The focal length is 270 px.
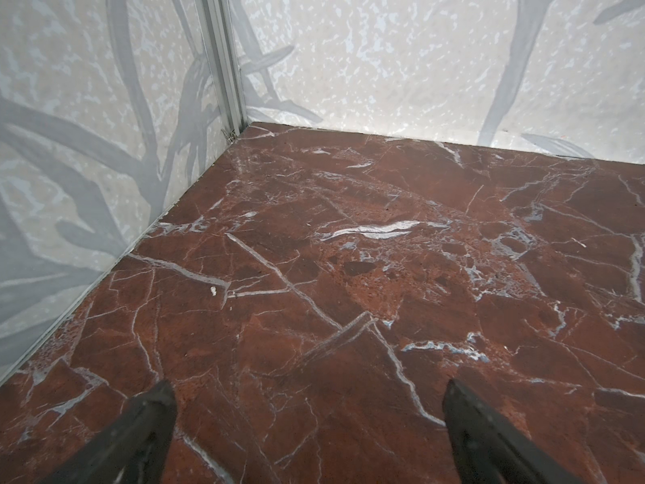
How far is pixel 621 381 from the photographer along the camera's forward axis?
7.01 inches

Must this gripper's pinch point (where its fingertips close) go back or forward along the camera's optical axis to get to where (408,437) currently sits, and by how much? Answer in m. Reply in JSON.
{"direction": "forward", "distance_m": 0.061}

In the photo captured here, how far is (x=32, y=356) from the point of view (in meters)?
0.178

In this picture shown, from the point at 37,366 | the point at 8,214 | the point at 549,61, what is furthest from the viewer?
the point at 549,61

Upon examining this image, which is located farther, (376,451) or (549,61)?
(549,61)

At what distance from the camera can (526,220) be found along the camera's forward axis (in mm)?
276

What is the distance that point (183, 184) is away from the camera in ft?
1.261

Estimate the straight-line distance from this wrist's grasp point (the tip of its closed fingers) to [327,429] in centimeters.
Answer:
8.0

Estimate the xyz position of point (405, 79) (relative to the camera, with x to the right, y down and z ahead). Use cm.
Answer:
(11.3, -20.9, 37.8)

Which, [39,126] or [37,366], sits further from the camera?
[39,126]

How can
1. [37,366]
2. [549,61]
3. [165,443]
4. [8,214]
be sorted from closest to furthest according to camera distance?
[165,443]
[37,366]
[8,214]
[549,61]

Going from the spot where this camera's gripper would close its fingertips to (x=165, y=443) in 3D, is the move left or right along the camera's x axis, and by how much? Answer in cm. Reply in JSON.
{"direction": "left", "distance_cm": 4.6}

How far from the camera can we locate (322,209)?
28.5 centimetres

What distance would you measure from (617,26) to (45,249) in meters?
0.608

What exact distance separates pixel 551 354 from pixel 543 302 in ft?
0.135

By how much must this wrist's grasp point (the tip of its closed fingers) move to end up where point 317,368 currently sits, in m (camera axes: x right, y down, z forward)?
(0.002, 0.027, 0.084)

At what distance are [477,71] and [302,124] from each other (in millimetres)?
251

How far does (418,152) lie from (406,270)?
0.191 metres

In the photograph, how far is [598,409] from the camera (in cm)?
16.7

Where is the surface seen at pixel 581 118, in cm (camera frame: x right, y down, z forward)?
(32.9, -14.7, 36.3)

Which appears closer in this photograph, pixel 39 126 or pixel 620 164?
pixel 39 126

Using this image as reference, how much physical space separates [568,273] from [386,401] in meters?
0.188

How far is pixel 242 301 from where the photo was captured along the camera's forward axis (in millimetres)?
210

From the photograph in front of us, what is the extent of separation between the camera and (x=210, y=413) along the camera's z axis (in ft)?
0.522

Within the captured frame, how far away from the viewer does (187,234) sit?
25.9 centimetres

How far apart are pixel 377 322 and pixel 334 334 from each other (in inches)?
1.29

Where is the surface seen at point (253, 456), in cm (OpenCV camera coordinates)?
(-3.8, 10.9, 14.6)
